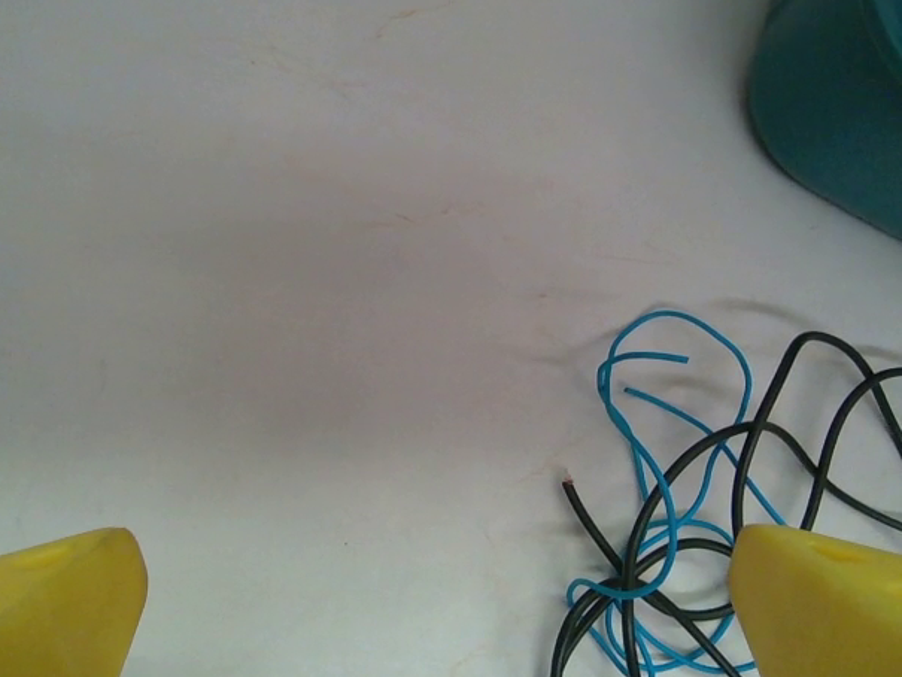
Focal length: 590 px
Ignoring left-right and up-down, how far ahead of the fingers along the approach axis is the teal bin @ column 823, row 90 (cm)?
13.1 cm
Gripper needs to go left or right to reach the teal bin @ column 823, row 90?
Right
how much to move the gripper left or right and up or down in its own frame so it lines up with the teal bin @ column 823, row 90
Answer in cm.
Right: 12.3 cm, up: 6.3 cm
